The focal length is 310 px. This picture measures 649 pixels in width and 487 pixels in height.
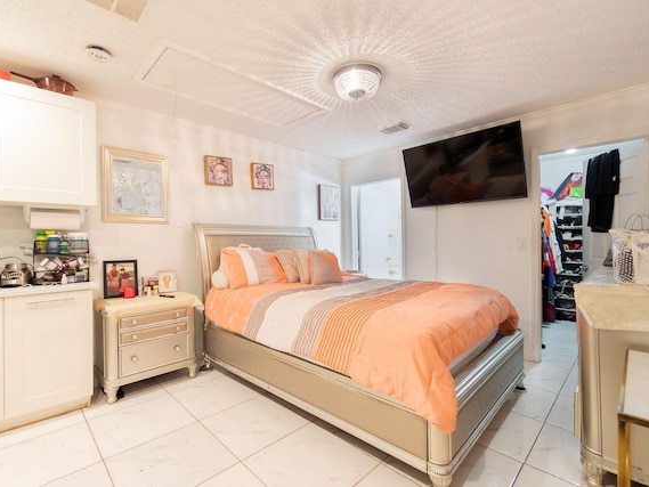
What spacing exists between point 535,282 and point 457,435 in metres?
2.31

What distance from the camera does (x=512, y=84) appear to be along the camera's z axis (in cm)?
262

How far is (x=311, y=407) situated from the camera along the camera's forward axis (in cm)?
206

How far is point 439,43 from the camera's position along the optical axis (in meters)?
2.05

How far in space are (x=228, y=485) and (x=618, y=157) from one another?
5.10m

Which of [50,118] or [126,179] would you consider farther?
[126,179]

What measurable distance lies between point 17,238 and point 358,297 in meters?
2.68

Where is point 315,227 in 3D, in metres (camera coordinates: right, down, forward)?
(-0.14, -0.24, 4.67)

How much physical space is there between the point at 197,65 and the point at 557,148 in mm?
3374

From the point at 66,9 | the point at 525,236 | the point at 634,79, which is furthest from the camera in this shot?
the point at 525,236

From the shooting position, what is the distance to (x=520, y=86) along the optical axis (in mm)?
2647

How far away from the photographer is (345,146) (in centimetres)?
430

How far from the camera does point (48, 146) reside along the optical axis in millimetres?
2248

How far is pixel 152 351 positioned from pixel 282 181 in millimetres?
2540

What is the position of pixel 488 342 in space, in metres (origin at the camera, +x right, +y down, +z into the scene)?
(1.20, 0.73, 2.30)

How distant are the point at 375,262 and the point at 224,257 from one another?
2.85 m

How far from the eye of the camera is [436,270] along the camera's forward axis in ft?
13.2

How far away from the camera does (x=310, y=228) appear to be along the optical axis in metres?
4.41

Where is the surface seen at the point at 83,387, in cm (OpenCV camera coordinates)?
(-180, 107, 232)

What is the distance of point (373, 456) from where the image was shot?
6.05ft

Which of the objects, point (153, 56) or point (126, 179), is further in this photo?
point (126, 179)

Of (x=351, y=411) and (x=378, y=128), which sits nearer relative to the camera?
(x=351, y=411)

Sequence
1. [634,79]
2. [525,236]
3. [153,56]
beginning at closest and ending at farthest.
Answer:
1. [153,56]
2. [634,79]
3. [525,236]
